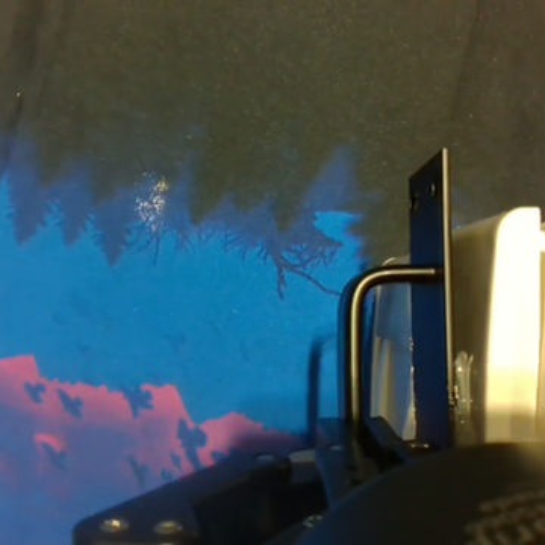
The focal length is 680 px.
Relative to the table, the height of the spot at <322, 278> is 0 centimetres.
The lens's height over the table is 37 centimetres.
